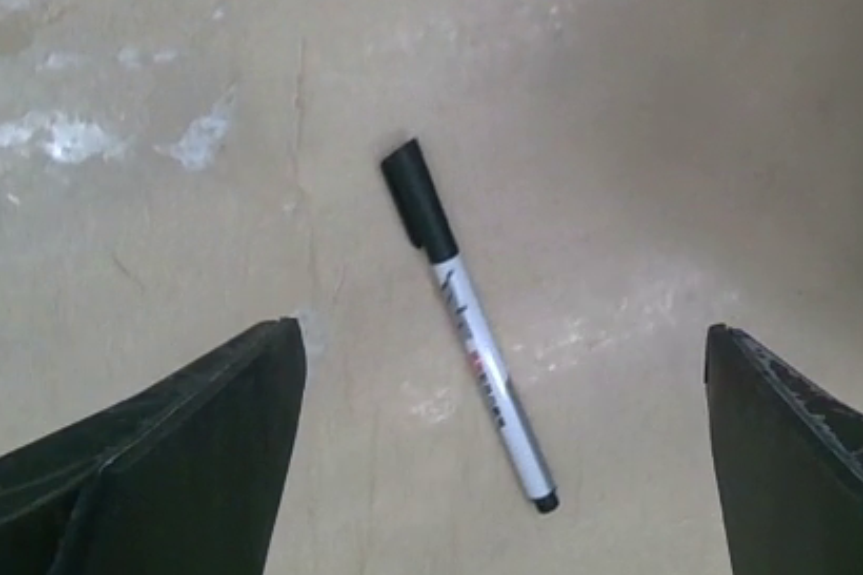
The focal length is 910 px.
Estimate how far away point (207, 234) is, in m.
0.29
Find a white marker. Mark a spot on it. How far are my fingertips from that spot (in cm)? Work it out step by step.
Where the fingertips would meet: pixel (500, 344), depth ≈ 14.8 cm
White marker: pixel (407, 171), depth ≈ 29.8 cm
Ahead = object depth − fingertip depth = 29.8 − 14.8 = 15.0 cm
Right of the fingertips ≈ -3.9 cm
Down from the fingertips ≈ -3.2 cm
Straight-line distance = √(ahead² + right² + down²) = √(15.0² + (-3.9)² + (-3.2)²) = 15.8 cm
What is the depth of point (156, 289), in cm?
28.6
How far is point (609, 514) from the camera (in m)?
0.34
